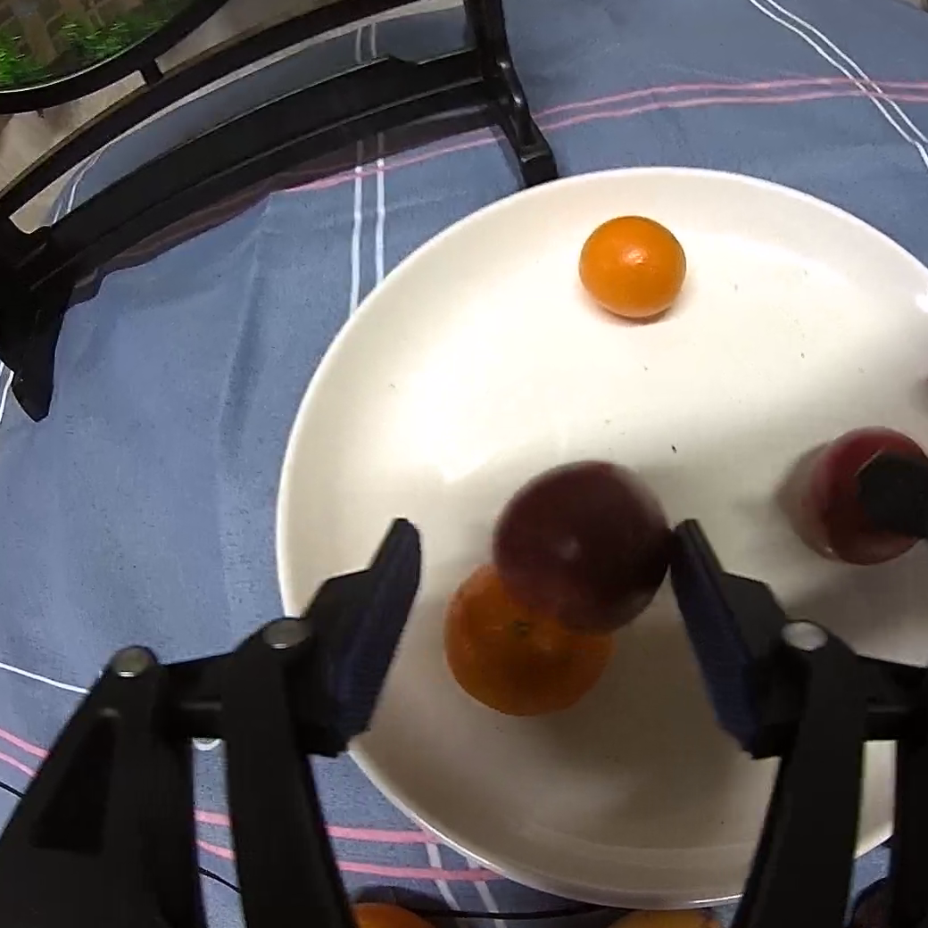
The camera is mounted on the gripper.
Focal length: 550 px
If only the right half of the picture were kept, would the small orange fruit near <633, 262> be cropped out? No
Would the lens need a longer focus distance for the dark fruit near <584, 536> than for the small orange fruit near <633, 262>? No
With a dark bar growing down from the image's top, would the dark fruit near <584, 536> stay uncovered longer than the small orange fruit near <633, 262>? Yes
With sorted(objs, key=lambda o: o.x), would the small orange fruit near <633, 262> appear after or before a detection at the image's centre column? After
